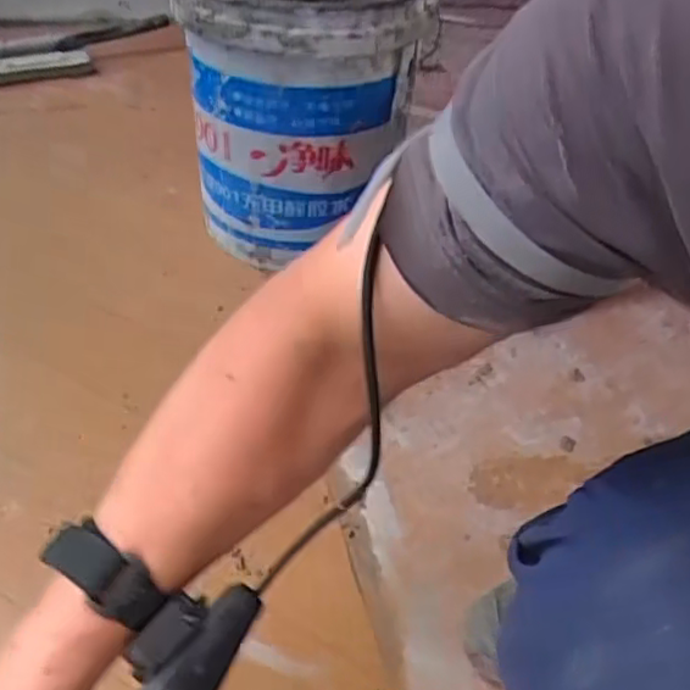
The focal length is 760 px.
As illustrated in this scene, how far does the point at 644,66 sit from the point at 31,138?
1.151 meters

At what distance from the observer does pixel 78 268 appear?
925 mm

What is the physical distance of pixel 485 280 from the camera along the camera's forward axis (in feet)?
0.880

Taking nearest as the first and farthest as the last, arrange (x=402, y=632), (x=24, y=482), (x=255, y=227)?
(x=402, y=632) < (x=24, y=482) < (x=255, y=227)

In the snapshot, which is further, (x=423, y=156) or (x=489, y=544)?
(x=489, y=544)

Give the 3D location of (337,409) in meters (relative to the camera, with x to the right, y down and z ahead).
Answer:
(-0.004, 0.029, 0.351)

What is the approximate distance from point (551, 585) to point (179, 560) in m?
0.160

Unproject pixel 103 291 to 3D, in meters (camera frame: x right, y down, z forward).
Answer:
(-0.287, -0.063, 0.893)

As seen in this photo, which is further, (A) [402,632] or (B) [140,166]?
(B) [140,166]

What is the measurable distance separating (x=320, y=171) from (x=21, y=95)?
27.88 inches

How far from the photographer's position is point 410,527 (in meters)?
0.678

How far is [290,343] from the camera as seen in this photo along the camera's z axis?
332 mm

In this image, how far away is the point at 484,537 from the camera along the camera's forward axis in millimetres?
684

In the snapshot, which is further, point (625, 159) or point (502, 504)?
point (502, 504)

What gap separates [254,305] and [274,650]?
333mm

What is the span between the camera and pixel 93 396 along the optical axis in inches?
30.36

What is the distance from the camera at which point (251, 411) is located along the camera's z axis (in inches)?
13.18

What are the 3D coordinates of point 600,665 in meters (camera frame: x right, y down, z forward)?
(0.076, 0.096, 0.233)

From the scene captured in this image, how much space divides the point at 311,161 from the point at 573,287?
618mm

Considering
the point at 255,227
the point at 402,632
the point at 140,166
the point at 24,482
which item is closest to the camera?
the point at 402,632

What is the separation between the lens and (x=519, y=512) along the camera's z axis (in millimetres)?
709

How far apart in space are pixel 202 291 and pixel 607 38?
753 millimetres

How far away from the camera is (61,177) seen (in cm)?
109.8
